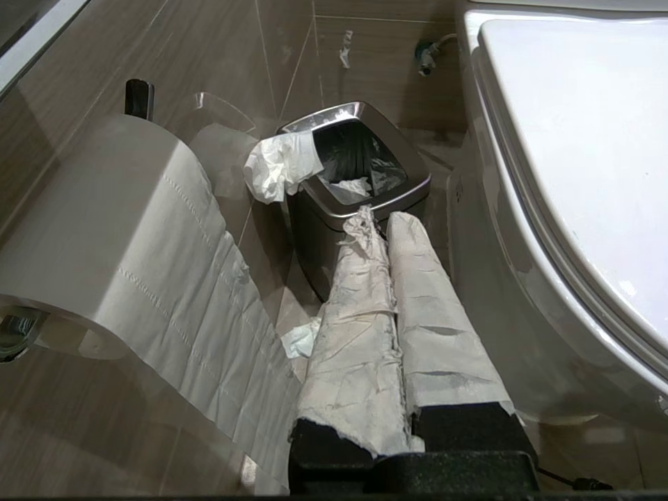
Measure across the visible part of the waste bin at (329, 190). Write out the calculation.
Actual size: about 22.1 cm
Edge pixels: (291, 224), (399, 131)
Apparent size = sqrt((399 - 291)^2 + (224 - 131)^2) = 143 px
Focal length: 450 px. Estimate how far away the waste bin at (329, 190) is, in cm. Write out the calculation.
Distance = focal length * actual size / apparent size = 450 * 22.1 / 143 = 69.5 cm
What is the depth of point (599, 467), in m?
0.692
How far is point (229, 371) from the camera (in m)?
0.313
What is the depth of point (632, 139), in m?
0.442
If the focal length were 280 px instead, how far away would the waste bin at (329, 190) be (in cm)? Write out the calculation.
Distance = focal length * actual size / apparent size = 280 * 22.1 / 143 = 43.3 cm
